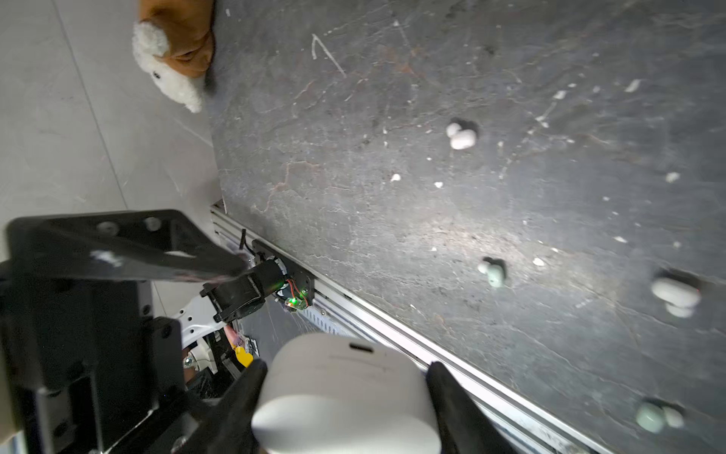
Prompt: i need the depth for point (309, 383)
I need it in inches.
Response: 2.9 in

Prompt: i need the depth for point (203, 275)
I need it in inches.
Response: 4.4 in

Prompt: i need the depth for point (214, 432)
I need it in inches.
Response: 2.5 in

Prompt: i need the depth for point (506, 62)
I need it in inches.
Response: 8.1 in

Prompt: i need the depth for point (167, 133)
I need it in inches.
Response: 23.1 in

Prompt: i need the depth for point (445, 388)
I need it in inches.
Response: 3.1 in

